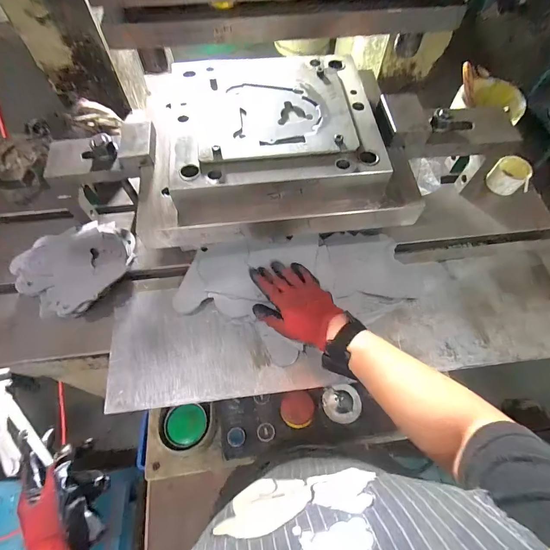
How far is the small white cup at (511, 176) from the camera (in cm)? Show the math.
Edge pixels: (486, 175), (532, 175)
Real size ≈ 9.7 cm
Size in pixels = 532 − 486 = 46 px
Focal length ≈ 330 px
Depth = focal length × real size ÷ size in pixels = 330 × 9.7 ÷ 46 = 69.6 cm
